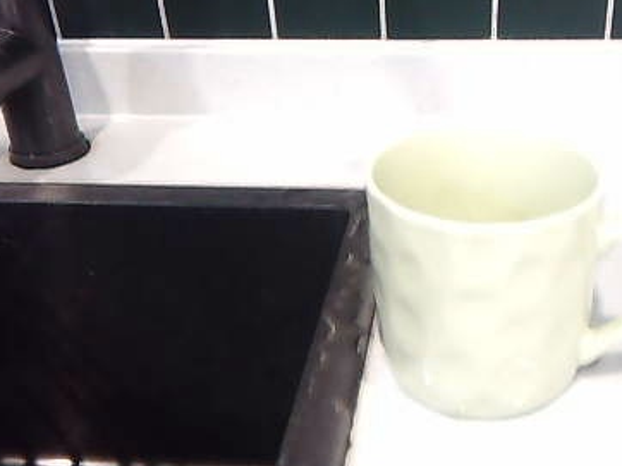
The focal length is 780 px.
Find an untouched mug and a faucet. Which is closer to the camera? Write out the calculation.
Untouched mug: pixel (490, 227), depth: about 25.6 cm
Faucet: pixel (6, 64), depth: about 45.7 cm
Comparison: 25.6 < 45.7
Closer: untouched mug
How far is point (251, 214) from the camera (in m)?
0.450
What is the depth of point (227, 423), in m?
0.520
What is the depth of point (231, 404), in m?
0.513
